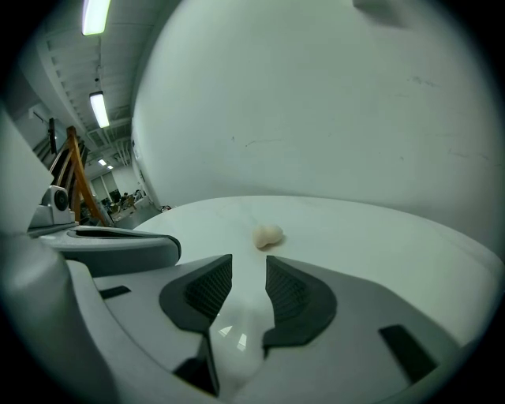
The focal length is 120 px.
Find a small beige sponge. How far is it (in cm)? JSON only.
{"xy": [263, 234], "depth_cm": 19.5}
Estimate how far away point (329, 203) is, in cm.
28.0
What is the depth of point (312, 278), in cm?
6.2
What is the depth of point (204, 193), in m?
0.703
